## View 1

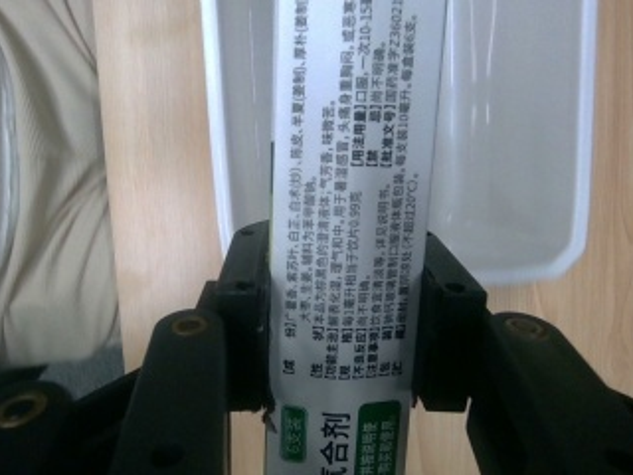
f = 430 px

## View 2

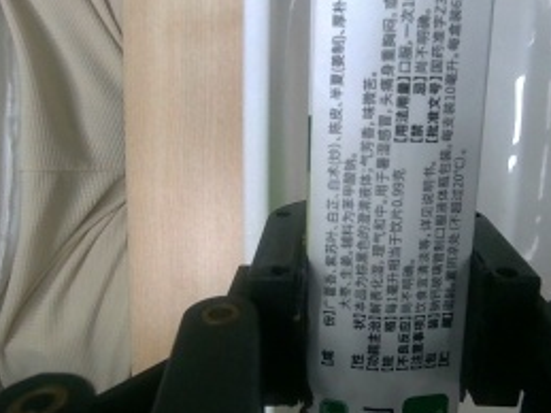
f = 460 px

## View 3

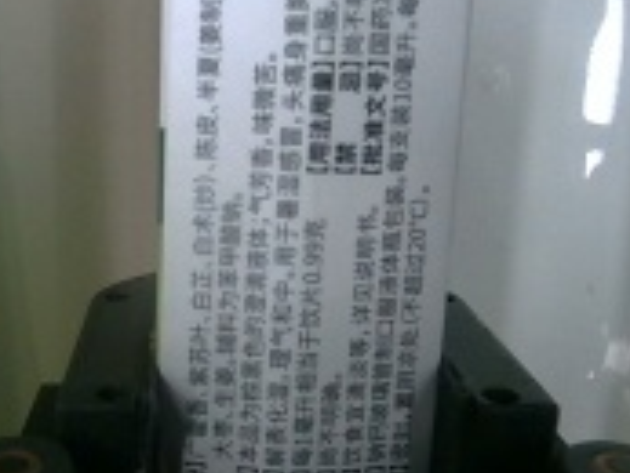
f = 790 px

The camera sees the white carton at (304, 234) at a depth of 79 mm.
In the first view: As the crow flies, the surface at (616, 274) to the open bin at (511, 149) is 136 mm.
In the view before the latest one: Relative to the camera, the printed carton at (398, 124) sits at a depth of 74 mm.
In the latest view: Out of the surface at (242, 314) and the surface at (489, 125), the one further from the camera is the surface at (489, 125).
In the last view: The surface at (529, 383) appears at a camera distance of 83 mm.
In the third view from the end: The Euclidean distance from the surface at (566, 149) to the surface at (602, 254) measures 91 mm.
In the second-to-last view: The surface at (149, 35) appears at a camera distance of 266 mm.
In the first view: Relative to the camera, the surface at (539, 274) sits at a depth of 219 mm.
